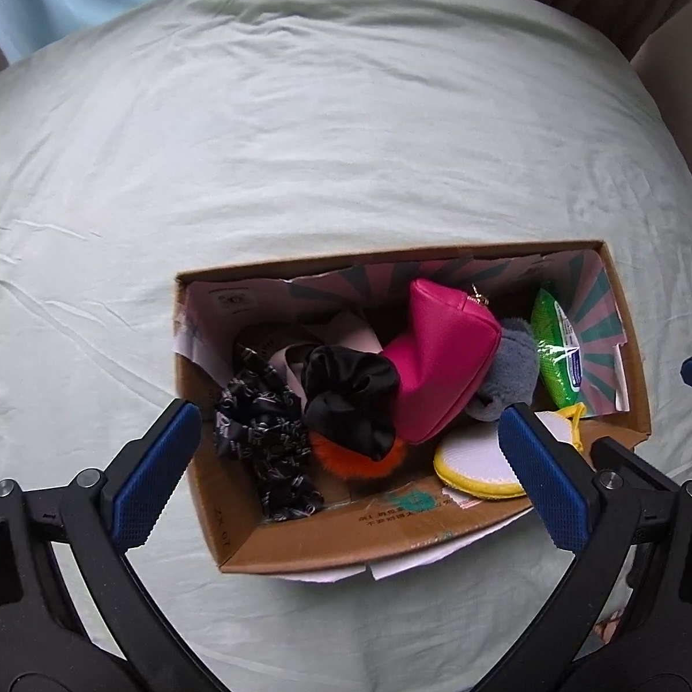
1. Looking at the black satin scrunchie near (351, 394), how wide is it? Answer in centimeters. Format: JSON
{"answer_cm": 4.9}
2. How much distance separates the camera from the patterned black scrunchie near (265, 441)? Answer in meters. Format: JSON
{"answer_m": 0.195}
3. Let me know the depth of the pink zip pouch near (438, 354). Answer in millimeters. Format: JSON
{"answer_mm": 197}
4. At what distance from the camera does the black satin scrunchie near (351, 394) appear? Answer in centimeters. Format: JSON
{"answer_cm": 19.4}
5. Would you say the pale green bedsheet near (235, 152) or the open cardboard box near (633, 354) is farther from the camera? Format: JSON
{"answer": "pale green bedsheet"}
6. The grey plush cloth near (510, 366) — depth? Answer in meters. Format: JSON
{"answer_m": 0.221}
